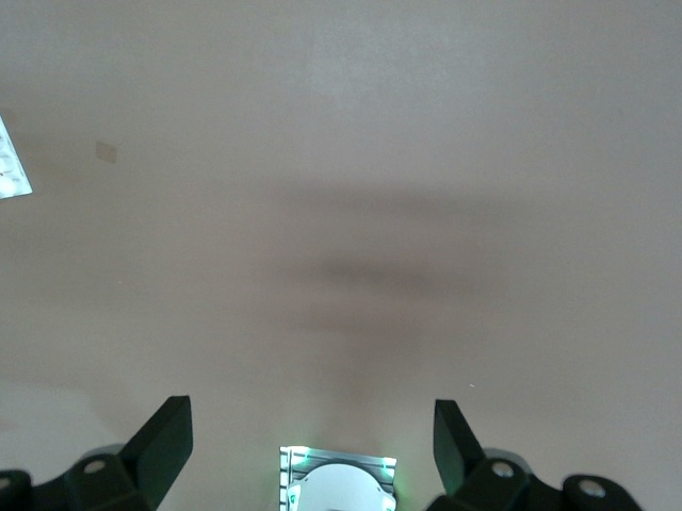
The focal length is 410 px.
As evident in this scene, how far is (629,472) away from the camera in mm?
654

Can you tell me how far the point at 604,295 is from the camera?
1.841 ft

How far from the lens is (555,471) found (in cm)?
66.7

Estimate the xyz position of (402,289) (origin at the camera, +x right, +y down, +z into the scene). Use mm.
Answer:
(83, 45, 587)

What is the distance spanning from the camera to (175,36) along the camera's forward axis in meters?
0.51

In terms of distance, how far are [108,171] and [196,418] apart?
1.402ft

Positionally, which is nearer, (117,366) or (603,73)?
(603,73)

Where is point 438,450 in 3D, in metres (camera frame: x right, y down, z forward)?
(0.032, 0.065, 0.138)

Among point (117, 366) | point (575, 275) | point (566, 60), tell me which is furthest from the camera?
point (117, 366)

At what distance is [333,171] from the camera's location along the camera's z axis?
0.54 metres

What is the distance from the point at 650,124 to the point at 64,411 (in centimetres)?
100.0

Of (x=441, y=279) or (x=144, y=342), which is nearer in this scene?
(x=441, y=279)

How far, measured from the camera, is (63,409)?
73.0 cm

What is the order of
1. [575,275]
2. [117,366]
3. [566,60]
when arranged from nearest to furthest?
[566,60] → [575,275] → [117,366]

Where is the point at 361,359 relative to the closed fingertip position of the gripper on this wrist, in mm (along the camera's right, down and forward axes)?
(38, 97, 469)

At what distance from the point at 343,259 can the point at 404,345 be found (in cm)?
16.2

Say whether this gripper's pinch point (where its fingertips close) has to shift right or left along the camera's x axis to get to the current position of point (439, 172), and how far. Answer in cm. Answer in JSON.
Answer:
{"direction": "right", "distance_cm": 13.4}

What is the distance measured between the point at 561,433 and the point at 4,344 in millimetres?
928

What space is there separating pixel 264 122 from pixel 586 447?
689 mm

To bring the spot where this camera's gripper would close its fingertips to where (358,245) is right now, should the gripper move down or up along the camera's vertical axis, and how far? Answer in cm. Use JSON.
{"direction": "up", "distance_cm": 7.6}

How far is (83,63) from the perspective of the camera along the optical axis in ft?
1.73

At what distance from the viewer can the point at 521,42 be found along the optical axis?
0.47m

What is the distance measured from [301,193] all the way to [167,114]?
7.94 inches

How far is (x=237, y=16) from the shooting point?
0.49 m

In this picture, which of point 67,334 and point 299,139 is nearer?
point 299,139

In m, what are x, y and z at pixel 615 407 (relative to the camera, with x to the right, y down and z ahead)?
(0.410, 0.227, 0.617)

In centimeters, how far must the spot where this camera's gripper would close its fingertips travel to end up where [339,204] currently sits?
41.2
